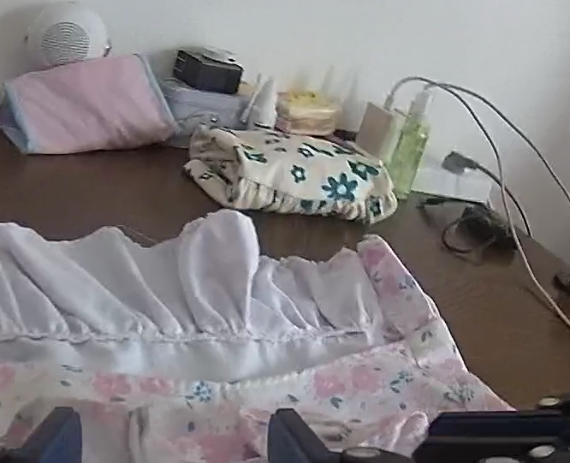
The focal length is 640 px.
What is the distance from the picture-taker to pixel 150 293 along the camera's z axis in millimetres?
351

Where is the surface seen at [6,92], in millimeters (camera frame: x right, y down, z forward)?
(-258, -136, 551)

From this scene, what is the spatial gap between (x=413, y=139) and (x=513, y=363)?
34.3 cm

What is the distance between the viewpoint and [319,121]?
2.467ft

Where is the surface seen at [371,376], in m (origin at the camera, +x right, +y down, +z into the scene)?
(0.050, 0.081, 0.351)

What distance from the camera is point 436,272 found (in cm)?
56.0

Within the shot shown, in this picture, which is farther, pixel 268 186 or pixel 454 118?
pixel 454 118

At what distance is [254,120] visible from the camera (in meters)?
0.679

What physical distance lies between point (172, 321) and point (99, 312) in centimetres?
4.0

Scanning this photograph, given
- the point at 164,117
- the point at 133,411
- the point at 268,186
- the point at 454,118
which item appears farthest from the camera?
the point at 454,118

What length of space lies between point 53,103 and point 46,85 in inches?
0.82

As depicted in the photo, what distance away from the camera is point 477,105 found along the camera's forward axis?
3.021 ft

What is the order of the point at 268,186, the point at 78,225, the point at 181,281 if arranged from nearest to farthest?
the point at 181,281 < the point at 78,225 < the point at 268,186

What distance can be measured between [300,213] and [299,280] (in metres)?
0.152

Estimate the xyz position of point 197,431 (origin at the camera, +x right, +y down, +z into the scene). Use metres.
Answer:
(-0.037, 0.087, 0.264)

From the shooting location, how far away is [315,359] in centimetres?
36.3

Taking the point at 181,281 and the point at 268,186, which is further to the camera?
the point at 268,186

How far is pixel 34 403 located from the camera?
0.816 feet

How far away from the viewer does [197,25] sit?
70.4 cm

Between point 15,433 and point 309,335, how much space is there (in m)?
0.194

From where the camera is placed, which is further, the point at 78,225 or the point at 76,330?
the point at 78,225

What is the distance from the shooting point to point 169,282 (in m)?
0.378

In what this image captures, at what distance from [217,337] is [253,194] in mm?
213
